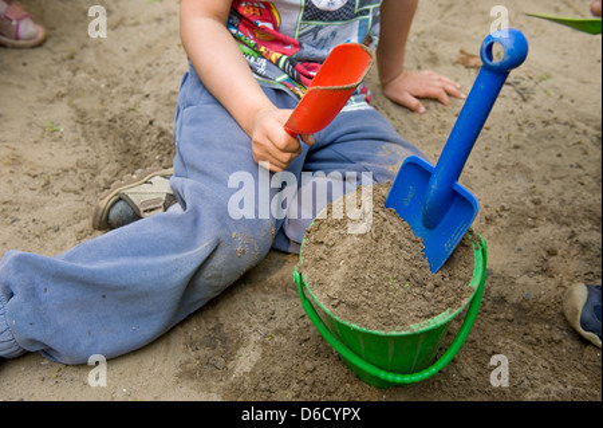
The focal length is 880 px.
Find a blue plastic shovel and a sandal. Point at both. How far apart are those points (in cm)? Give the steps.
Blue plastic shovel: pixel (441, 184), depth ≈ 86.2 cm
Sandal: pixel (134, 199), depth ≈ 106.9 cm
Offset in the image plane ≈ 34.1 cm
Depth offset = 106.9 − 86.2 = 20.7 cm
Distance = √(offset in the image plane² + depth offset²) = √(34.1² + 20.7²) = 39.9 cm
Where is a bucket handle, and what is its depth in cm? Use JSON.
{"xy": [379, 370], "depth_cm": 84.9}
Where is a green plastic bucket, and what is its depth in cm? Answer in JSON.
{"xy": [397, 345], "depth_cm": 82.9}
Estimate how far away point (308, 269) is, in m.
0.863
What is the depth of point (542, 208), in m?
1.160
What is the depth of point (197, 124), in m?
1.054
